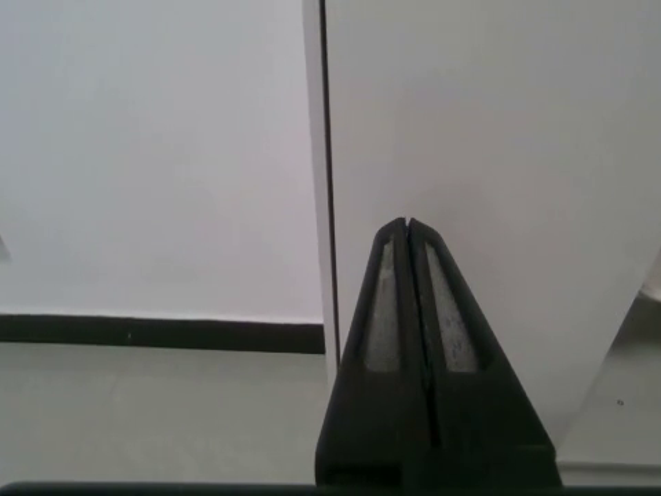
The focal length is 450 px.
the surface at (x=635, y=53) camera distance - 24.8 cm
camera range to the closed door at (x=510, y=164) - 29.6 cm
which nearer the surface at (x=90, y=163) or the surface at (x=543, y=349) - the surface at (x=543, y=349)
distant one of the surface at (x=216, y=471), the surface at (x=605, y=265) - the surface at (x=216, y=471)
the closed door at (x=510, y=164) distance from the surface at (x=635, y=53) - 9.4 cm
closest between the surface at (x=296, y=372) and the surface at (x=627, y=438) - the surface at (x=627, y=438)
